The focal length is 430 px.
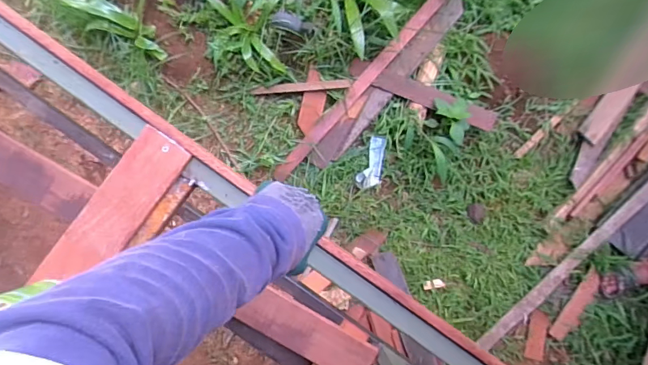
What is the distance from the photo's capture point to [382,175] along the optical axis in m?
1.652

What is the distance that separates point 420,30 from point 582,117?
25.79 inches

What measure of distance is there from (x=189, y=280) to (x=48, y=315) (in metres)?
0.097

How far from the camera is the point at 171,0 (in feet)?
4.972

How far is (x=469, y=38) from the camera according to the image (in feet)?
5.096

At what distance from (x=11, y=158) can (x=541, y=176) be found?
1.621 meters

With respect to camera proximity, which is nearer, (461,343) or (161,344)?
(161,344)

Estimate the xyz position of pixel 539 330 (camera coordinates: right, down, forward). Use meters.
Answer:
(0.833, 0.572, 1.666)

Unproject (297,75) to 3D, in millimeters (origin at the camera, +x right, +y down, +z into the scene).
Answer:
(-99, -393, 1588)

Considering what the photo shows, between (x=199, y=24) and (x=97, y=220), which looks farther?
(x=199, y=24)

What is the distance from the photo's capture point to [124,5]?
4.833 ft

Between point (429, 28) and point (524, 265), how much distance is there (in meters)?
0.970

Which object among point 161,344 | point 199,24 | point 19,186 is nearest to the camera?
point 161,344

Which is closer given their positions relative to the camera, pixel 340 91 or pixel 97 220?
pixel 97 220

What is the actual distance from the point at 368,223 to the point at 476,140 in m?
0.511

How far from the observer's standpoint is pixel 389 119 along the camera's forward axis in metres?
1.605

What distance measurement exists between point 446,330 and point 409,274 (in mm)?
1137

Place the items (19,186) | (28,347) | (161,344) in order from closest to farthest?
(28,347) < (161,344) < (19,186)

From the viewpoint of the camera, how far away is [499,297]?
5.427ft

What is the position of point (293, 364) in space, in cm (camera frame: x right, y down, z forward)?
(-6.8, 39.8, 94.6)

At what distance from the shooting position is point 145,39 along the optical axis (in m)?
1.432

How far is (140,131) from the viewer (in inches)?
20.37

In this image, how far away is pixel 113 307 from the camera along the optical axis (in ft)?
0.763
